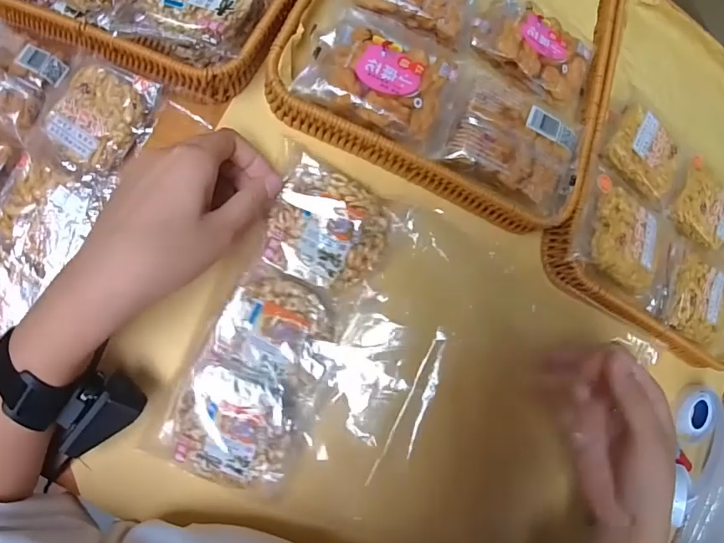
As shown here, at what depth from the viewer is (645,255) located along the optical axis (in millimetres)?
358

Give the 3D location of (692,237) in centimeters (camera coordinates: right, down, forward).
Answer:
(30.1, -2.9, 39.8)

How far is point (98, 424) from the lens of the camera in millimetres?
279

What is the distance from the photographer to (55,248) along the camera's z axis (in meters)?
0.303

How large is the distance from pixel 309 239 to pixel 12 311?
215 mm

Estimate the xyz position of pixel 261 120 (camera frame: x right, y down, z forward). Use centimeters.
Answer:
(-7.2, -10.9, 35.7)

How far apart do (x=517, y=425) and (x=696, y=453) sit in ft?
0.780

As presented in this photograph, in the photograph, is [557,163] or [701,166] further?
[701,166]

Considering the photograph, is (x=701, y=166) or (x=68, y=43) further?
(x=701, y=166)

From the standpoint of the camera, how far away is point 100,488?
1.042 ft

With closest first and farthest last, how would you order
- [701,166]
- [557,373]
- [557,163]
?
[557,373] < [557,163] < [701,166]

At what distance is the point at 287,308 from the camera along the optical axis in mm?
336

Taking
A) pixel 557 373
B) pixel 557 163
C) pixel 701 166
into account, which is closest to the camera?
pixel 557 373

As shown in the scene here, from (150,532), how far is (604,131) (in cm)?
45.0

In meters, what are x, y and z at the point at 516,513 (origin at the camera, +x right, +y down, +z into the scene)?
(0.125, 0.192, 0.364)

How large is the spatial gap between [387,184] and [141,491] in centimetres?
29.0

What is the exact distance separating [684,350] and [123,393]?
44.4 centimetres

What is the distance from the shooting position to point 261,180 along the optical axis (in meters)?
0.322

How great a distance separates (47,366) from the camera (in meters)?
0.242

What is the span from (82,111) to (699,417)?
597 mm

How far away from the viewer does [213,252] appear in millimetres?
290

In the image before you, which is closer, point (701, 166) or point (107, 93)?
point (107, 93)

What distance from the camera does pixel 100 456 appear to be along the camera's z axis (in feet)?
1.046
